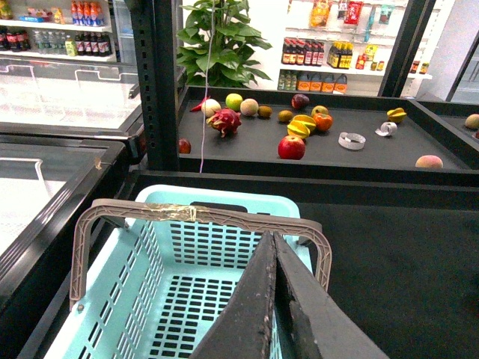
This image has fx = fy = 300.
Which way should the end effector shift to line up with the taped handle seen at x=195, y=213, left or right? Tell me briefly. That's left.
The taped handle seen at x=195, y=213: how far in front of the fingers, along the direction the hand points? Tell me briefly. That'd be 0.181 m.
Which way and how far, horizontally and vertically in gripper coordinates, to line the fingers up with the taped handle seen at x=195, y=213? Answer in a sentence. It's 0.057 m to the left and 0.121 m down in the gripper's frame.
